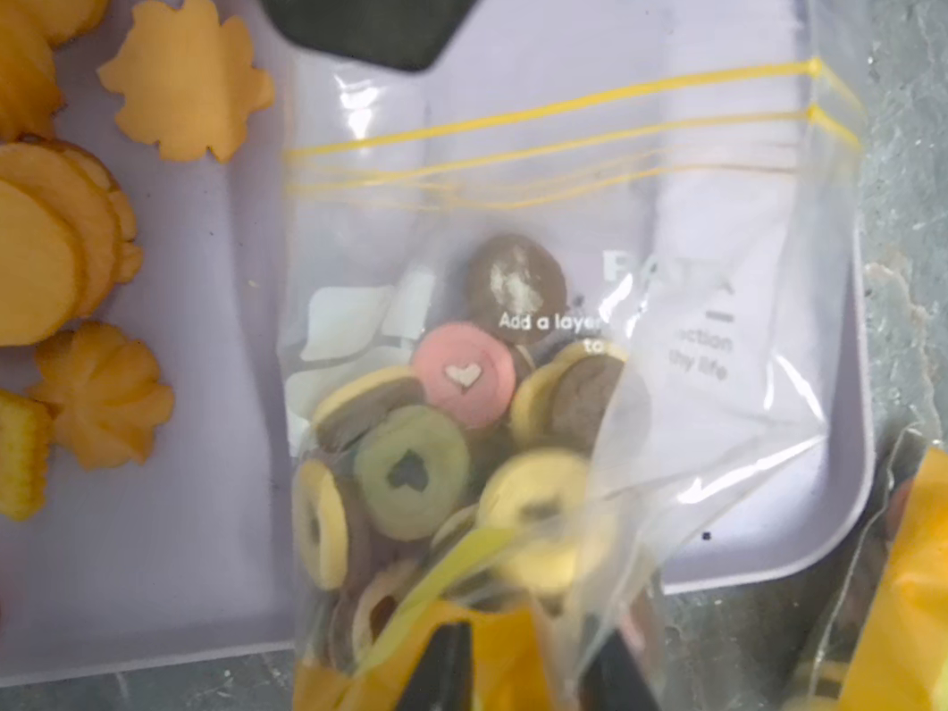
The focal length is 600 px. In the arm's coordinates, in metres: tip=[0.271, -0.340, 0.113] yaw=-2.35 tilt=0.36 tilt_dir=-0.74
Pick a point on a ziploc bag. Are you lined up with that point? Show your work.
Ziploc bag: at (493, 405)
Spot straight below the gripper: (523, 658)
Offset right in the image ~ -0.009 m
Offset up in the image ~ 0.023 m
Image right, in the arm's axes = (cos(yaw), sin(yaw)) = (cos(-2.35), sin(-2.35)) = (-0.703, -0.711)
Image up, in the arm's axes = (-sin(yaw), cos(yaw)) = (0.711, -0.703)
Move = offset right * image right + offset up * image up = -0.009 * (-0.703, -0.711) + 0.023 * (0.711, -0.703) = (0.023, -0.010) m
New position = tip + move = (0.271, -0.340) + (0.023, -0.010) = (0.294, -0.350) m
Length of the move = sqrt(0.023**2 + (-0.010)**2) = 0.025 m
Lined up (within 0.02 m)? 0.025 >= 0.02, so no
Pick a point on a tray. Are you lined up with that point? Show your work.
Tray: at (160, 583)
Spot straight below the gripper: (523, 658)
Offset right in the image ~ -0.123 m
Offset up in the image ~ -0.042 m (measured in the arm's xy plane; from this camera angle, the point appears above the landing spot)
Image right, in the arm's axes = (cos(yaw), sin(yaw)) = (cos(-2.35), sin(-2.35)) = (-0.703, -0.711)
Image up, in the arm's axes = (-sin(yaw), cos(yaw)) = (0.711, -0.703)
Move = offset right * image right + offset up * image up = -0.123 * (-0.703, -0.711) + (-0.042) * (0.711, -0.703) = (0.057, 0.117) m
New position = tip + move = (0.271, -0.340) + (0.057, 0.117) = (0.328, -0.223) m
Length of the move = sqrt(0.057**2 + 0.117**2) = 0.130 m
Lined up (within 0.02 m)? 0.130 >= 0.02, so no
